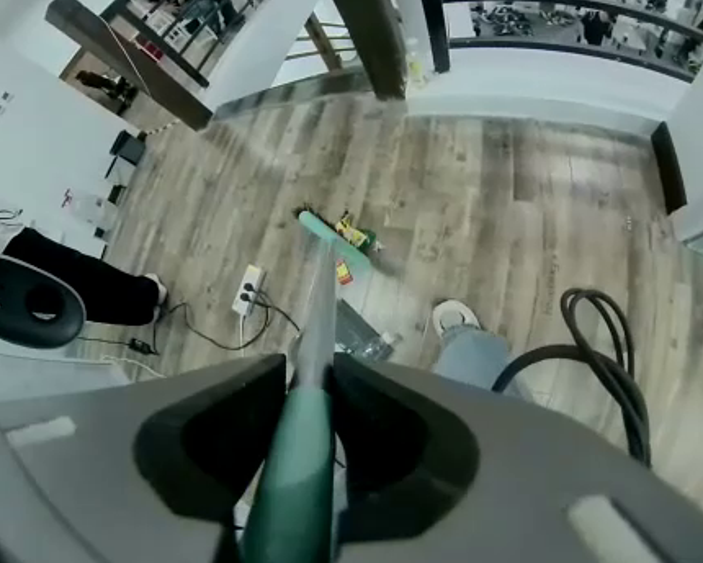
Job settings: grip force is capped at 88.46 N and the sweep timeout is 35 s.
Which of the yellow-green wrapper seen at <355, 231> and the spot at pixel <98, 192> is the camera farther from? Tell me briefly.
The spot at pixel <98, 192> sits farther back.
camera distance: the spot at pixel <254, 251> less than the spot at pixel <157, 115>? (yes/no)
Yes.
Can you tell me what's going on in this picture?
A gripper holds a long green-handled tool, apparently a broom, over a wood-look floor with some colourful litter on it, while people's legs, a power strip and cables are visible around it.
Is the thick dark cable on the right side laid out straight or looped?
Looped
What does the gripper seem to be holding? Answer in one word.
Broom
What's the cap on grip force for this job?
88.46 N
